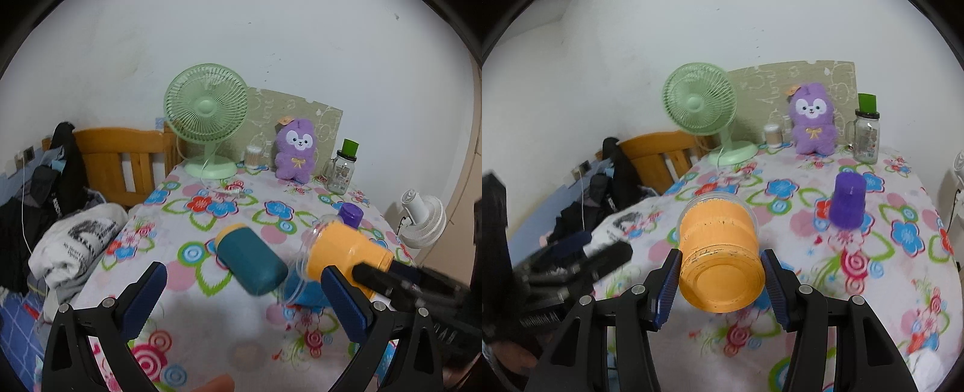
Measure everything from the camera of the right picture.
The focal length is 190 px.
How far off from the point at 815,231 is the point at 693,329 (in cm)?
23.6

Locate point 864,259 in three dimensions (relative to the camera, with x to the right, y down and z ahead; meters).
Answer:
(0.207, 0.076, 0.201)

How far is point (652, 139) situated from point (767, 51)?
63.4 cm

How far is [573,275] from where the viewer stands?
76 millimetres

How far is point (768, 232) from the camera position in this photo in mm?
301

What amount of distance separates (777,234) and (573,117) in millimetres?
1664

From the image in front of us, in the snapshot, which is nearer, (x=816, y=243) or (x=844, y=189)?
(x=844, y=189)

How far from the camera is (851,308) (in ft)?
0.19

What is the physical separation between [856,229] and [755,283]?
250 mm

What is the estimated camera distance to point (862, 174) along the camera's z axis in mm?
351

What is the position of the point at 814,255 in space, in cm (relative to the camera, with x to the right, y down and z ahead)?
(13.6, 7.1, 24.0)

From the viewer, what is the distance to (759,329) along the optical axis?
0.594 feet

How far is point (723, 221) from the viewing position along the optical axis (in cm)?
11.6

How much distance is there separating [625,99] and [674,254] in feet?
3.21

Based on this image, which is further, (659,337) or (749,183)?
(749,183)

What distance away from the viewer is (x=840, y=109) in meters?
0.44

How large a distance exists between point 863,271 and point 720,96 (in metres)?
0.47

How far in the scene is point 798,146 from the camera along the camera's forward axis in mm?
498

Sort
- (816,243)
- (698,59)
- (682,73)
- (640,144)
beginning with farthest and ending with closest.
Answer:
(640,144) > (698,59) > (682,73) > (816,243)

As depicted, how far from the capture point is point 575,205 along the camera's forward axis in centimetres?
92.5

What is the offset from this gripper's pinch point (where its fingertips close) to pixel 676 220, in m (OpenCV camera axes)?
(-0.100, -0.004, 0.272)

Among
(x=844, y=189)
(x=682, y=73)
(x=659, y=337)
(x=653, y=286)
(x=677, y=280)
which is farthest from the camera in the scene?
(x=682, y=73)

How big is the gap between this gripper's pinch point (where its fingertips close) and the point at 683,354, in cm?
16.0

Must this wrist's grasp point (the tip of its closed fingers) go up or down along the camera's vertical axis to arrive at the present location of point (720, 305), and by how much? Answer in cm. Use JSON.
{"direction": "down", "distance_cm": 2.5}

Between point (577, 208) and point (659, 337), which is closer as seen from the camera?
point (659, 337)

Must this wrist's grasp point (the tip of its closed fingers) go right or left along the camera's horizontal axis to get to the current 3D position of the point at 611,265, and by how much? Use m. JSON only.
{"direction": "left", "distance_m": 0.076}

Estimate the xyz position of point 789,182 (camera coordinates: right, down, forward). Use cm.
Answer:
(15.7, -5.6, 40.4)
